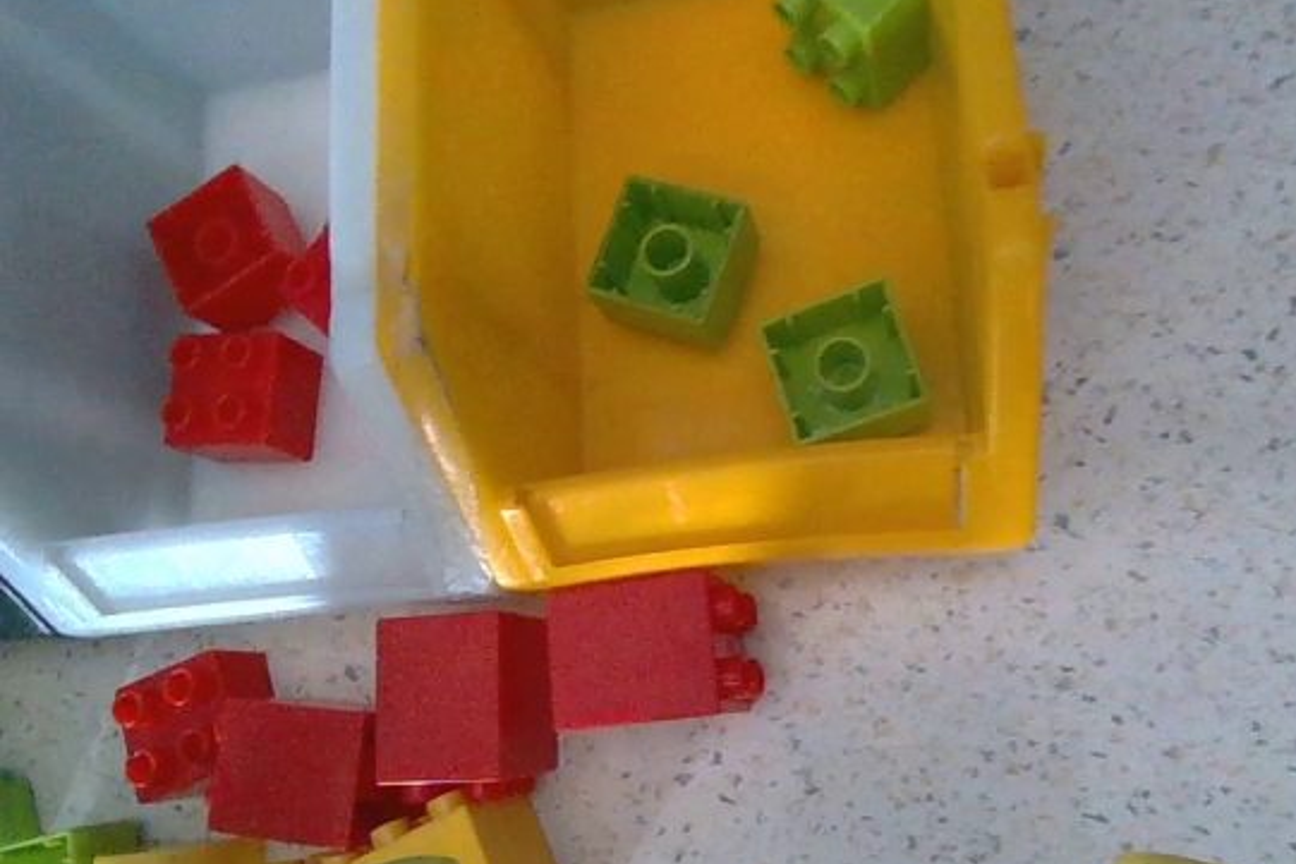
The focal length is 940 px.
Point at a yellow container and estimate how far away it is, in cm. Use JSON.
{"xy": [604, 451], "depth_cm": 24.2}
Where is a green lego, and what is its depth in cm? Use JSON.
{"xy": [844, 357], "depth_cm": 22.0}
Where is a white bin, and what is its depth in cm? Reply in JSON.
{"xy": [147, 82], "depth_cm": 26.6}
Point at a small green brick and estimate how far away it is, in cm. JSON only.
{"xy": [858, 27], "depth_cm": 21.5}
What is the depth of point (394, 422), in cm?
18.5
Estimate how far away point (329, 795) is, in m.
0.215
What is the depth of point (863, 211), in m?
0.240
